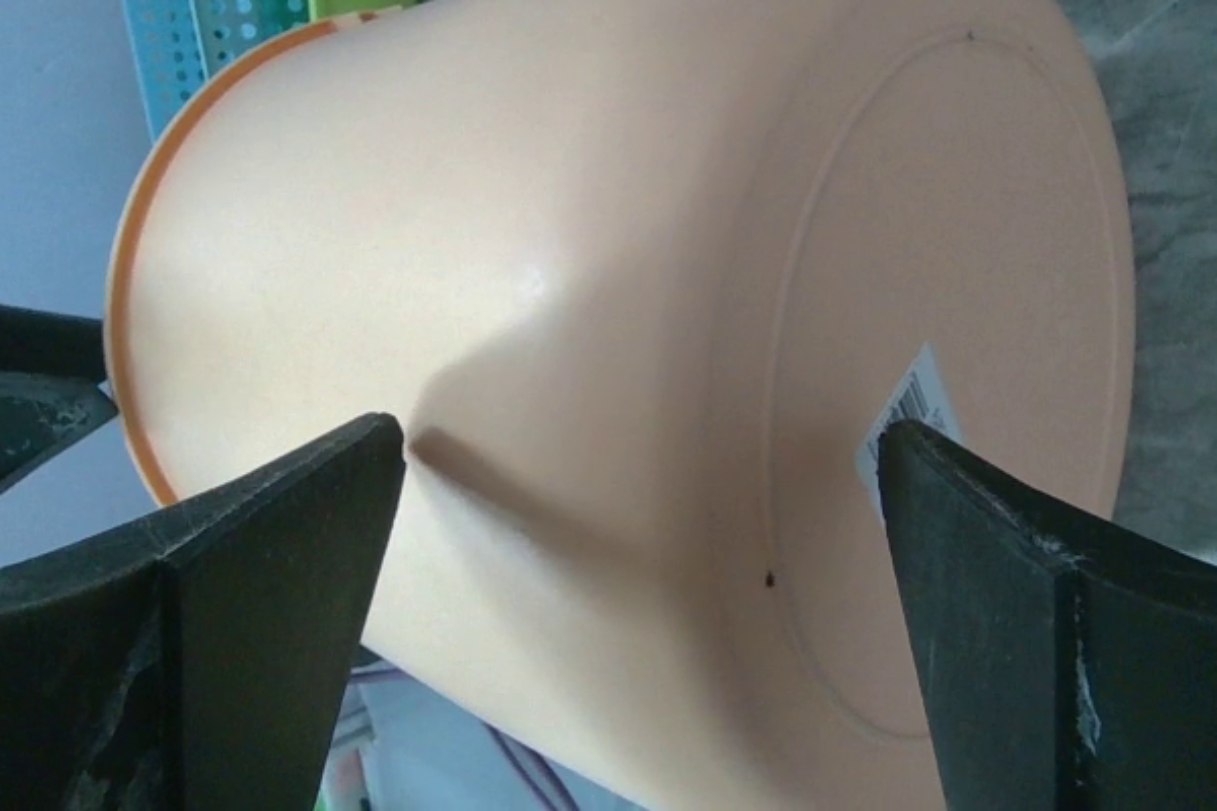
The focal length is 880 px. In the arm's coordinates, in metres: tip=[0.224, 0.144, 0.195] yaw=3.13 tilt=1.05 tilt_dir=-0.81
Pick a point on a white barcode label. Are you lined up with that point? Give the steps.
White barcode label: at (925, 396)
Spot straight below the gripper: (641, 430)
Error right in the picture ≈ 0.022 m
Error up in the picture ≈ 0.001 m
Picture right, in the arm's axes = (cos(yaw), sin(yaw)) = (cos(3.13), sin(3.13)) = (-1.000, 0.012)
Picture up, in the arm's axes = (-sin(yaw), cos(yaw)) = (-0.012, -1.000)
Move = error right * picture right + error up * picture up = 0.022 * (-1.000, 0.012) + 0.001 * (-0.012, -1.000) = (-0.022, -0.001) m
Target = tip + move = (0.224, 0.144) + (-0.022, -0.001) = (0.202, 0.143) m
Distance to move = sqrt((-0.022)^2 + (-0.001)^2) = 0.022 m
Lined up (within 0.02 m)? 0.022 >= 0.02, so no
